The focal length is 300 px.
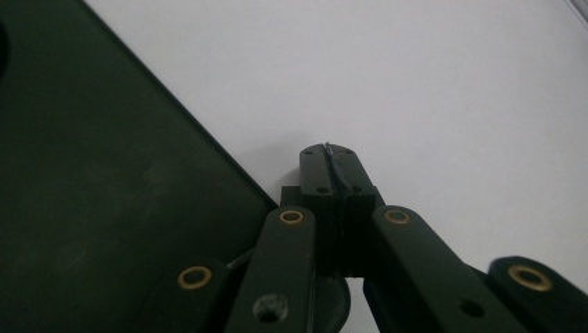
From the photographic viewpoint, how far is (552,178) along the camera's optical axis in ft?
0.53

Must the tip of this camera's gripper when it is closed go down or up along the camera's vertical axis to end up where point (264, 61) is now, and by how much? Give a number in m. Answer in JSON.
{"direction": "up", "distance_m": 0.044}

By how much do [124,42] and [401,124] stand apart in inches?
4.49

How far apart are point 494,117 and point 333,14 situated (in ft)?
0.33

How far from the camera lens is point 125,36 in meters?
0.10

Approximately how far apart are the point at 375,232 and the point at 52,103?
88 millimetres

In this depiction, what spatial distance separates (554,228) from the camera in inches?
5.99

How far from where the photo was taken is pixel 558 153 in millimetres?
170

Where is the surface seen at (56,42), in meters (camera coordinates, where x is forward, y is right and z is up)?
(0.081, -0.064, 0.034)

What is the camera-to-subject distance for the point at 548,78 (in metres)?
0.19

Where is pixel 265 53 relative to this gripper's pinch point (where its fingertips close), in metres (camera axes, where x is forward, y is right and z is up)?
(0.009, -0.021, 0.048)

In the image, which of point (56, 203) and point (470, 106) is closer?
point (56, 203)

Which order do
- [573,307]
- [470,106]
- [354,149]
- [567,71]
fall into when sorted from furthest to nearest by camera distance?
1. [567,71]
2. [470,106]
3. [354,149]
4. [573,307]

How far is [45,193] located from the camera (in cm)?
7.9

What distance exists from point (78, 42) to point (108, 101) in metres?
0.02

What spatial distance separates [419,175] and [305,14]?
87 mm

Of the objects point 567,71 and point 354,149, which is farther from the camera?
point 567,71

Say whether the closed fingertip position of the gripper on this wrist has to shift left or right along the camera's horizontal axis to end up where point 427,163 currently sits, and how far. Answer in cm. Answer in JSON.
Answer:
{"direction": "right", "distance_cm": 5.0}

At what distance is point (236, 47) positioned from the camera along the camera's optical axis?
4.61 inches

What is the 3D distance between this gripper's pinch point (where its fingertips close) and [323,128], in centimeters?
2.0

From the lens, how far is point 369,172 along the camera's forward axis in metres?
0.12

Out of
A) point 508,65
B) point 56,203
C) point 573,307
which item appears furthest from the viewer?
point 508,65

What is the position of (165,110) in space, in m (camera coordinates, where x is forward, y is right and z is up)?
(0.097, -0.042, 0.018)

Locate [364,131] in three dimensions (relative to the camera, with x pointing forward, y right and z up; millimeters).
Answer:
(127, 29, 15)

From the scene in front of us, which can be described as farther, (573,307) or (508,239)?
(508,239)

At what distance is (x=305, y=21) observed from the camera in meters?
0.13

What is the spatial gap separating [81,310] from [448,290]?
8.6cm
